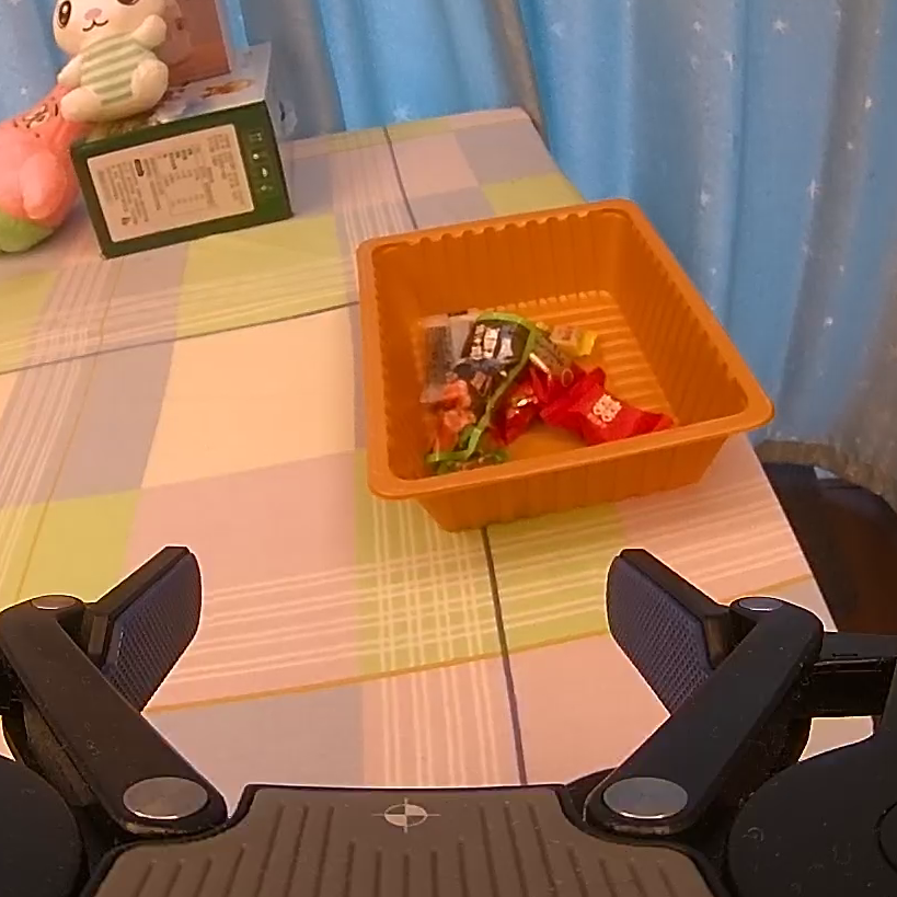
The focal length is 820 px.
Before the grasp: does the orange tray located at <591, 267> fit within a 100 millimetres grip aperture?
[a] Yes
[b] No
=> [b] No
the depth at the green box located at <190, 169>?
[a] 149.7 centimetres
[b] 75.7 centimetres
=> [b] 75.7 centimetres
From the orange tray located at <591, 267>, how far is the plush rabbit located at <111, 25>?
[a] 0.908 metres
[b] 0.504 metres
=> [b] 0.504 metres
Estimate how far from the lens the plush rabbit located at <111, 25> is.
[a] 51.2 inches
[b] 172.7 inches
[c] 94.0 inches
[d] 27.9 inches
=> [d] 27.9 inches
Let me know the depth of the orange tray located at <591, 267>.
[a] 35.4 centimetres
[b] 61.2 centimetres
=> [b] 61.2 centimetres
